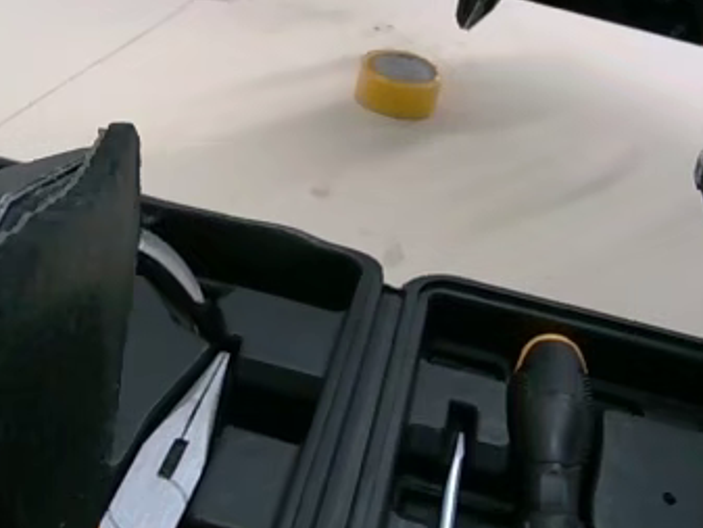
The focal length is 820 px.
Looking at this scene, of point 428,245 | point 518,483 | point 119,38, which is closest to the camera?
point 518,483

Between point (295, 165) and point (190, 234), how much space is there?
128mm

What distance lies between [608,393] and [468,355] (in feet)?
0.158

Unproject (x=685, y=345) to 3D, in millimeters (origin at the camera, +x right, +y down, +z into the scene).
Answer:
(111, 27, 270)

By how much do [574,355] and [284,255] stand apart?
102 mm

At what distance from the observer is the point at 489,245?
37.7 centimetres

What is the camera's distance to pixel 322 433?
0.218 metres

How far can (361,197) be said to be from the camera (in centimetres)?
39.8

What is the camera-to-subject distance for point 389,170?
16.69 inches

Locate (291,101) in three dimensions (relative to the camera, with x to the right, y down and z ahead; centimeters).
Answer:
(-3.5, -9.5, 47.4)

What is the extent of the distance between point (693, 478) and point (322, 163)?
243mm

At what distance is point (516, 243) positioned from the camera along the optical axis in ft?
1.255

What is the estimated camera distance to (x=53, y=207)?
71mm

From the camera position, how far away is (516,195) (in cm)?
42.0

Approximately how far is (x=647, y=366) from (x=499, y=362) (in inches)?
1.92

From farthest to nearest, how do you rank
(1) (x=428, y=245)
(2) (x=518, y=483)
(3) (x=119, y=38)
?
1. (3) (x=119, y=38)
2. (1) (x=428, y=245)
3. (2) (x=518, y=483)

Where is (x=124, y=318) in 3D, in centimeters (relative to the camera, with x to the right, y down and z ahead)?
(-2.5, 0.6, 9.1)

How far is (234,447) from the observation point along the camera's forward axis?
217 mm

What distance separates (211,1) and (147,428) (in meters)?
0.435

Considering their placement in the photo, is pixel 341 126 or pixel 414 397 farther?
pixel 341 126

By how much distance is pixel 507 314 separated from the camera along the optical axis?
0.274m

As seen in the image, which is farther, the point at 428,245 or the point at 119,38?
the point at 119,38

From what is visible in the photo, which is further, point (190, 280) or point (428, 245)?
point (428, 245)
